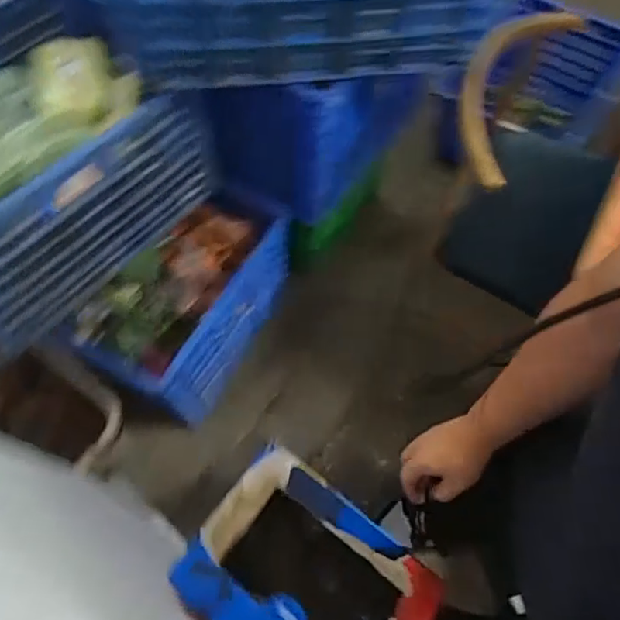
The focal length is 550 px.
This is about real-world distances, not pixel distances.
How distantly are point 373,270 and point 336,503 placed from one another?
85.4cm

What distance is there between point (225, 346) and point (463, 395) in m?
0.71

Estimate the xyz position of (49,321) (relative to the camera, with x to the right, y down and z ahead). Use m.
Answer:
(-0.498, 0.018, 1.056)

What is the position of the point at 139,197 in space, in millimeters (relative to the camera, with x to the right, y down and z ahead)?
(-324, -215, 1014)

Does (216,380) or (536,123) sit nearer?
(216,380)

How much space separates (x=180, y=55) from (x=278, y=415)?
0.97 m

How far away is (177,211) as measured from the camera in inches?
45.67

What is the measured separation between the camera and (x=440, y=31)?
2.614 ft

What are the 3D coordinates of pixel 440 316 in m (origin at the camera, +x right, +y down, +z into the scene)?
(0.372, 0.012, 1.597)

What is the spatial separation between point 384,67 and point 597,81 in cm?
125.0

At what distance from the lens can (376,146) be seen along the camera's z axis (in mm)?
1094

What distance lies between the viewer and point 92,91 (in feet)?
3.25

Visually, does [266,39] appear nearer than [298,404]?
Yes

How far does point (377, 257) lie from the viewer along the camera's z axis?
155.9 cm

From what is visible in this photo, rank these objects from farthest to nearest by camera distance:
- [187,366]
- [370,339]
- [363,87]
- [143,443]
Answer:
1. [370,339]
2. [143,443]
3. [187,366]
4. [363,87]

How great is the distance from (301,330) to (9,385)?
2.331 feet

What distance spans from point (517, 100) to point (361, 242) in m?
0.78

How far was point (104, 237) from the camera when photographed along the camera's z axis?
3.385ft

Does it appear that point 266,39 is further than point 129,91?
No

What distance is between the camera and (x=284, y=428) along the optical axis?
4.856 ft

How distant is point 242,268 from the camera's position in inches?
47.68

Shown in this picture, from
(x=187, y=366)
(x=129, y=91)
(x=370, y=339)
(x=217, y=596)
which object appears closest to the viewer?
(x=217, y=596)

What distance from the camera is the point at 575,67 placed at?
1684mm
